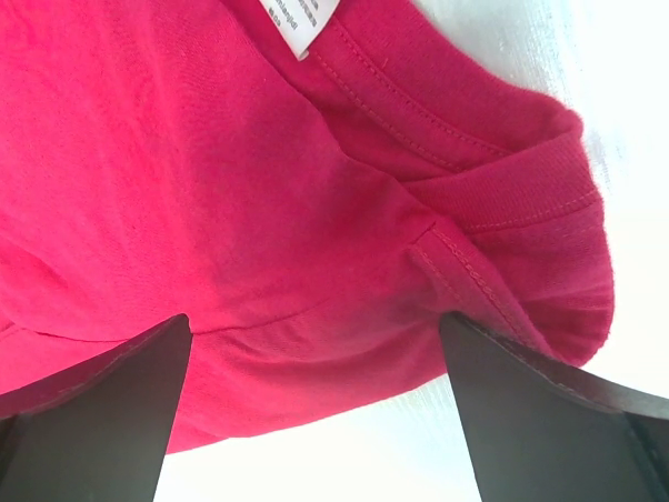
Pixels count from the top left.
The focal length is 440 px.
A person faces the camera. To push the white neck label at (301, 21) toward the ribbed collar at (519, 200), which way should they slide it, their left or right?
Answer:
left
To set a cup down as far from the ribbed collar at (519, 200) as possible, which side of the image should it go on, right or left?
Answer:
left
